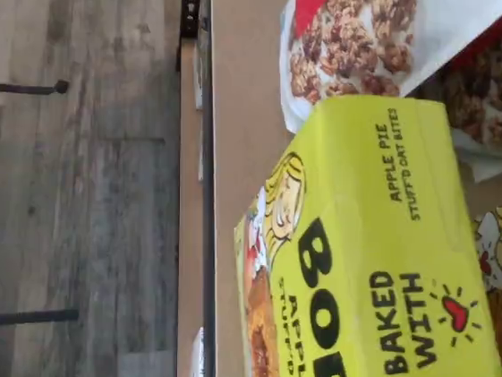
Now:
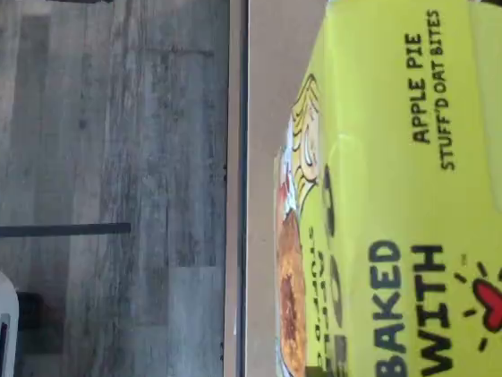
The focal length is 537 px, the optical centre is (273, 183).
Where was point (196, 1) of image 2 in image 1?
[148, 93]
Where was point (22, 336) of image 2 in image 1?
out of view
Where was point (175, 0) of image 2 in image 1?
[128, 92]
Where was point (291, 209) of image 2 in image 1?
[261, 266]
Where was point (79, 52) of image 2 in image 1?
[30, 140]
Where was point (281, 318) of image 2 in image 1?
[253, 369]
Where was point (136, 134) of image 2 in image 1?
[86, 219]
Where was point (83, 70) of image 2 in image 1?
[34, 157]
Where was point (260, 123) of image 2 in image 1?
[226, 198]
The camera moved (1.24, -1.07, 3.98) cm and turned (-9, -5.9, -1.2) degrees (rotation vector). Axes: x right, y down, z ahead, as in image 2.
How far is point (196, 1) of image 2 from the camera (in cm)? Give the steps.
In image 1: (148, 93)
Lens distortion: small
Without the rotation = (148, 93) rotated by (9, 5.9, 1.2) degrees = (204, 4)
Shift in x = 204 - 196 = 8 px, too small to triangulate
Depth by eye: about 111.1 cm
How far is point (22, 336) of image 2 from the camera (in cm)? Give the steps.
In image 1: out of view, so can't triangulate
Depth by eye: about 91.9 cm
